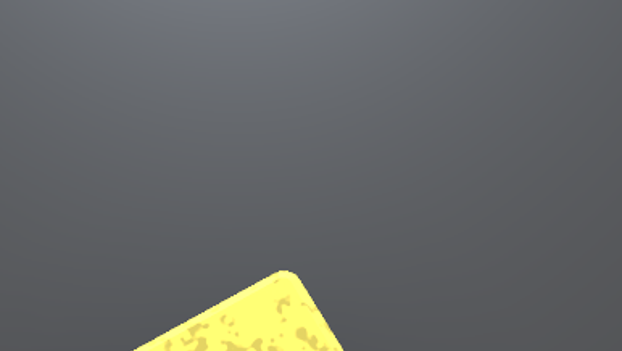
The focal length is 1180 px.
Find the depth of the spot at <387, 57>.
27.4 centimetres, roughly.
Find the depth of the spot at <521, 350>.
24.5 centimetres, roughly.
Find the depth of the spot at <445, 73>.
27.2 centimetres, roughly.
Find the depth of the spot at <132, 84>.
27.0 centimetres, roughly.
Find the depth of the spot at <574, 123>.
26.7 centimetres, roughly.
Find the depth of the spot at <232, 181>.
26.0 centimetres, roughly.
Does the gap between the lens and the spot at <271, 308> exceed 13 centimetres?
yep
